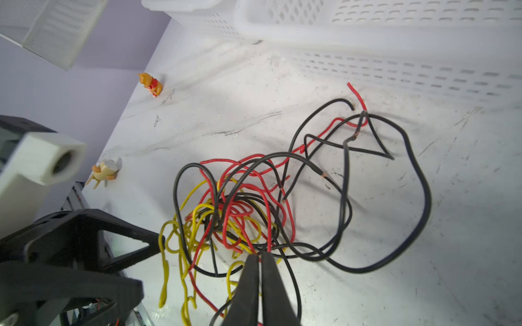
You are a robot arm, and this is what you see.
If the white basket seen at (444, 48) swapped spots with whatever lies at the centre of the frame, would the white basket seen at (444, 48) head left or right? left
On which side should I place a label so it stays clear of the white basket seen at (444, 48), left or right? left
